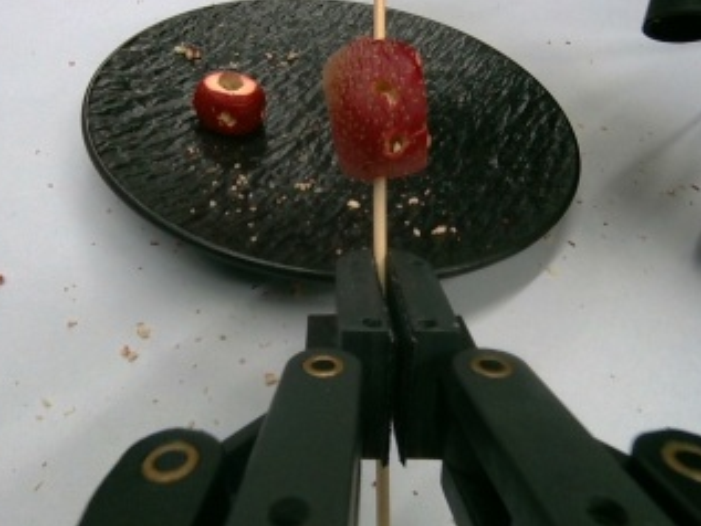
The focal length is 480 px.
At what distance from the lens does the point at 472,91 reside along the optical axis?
0.245m

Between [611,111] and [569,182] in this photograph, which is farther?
[611,111]

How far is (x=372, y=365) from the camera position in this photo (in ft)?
0.257

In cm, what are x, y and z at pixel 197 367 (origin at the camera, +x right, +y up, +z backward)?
(-4.6, -3.2, -14.2)

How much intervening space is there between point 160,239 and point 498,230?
0.122 m

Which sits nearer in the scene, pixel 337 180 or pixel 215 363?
pixel 215 363

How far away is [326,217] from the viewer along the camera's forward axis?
0.573 ft

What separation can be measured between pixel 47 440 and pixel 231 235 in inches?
2.98

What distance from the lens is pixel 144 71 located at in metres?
0.211

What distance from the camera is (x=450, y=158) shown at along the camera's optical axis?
0.212 meters

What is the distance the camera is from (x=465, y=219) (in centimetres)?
17.8

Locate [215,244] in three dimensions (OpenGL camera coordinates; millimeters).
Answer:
(-41, 6, -145)

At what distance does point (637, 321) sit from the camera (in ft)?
0.584

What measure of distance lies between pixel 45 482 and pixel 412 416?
0.327 ft

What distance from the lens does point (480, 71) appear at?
0.252 metres

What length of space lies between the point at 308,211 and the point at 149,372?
0.077 meters

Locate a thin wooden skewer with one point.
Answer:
(377, 219)

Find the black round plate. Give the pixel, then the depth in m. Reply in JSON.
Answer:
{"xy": [503, 164], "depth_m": 0.207}

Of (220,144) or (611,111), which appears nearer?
(220,144)
